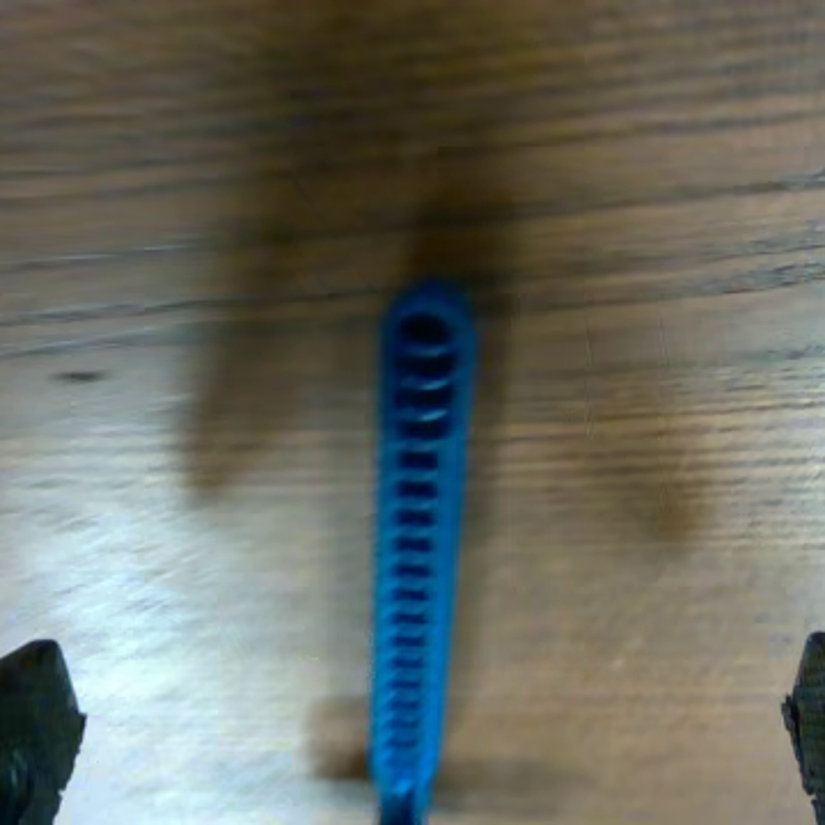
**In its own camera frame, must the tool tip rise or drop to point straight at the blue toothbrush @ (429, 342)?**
up

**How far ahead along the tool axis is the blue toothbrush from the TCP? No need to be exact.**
1 cm

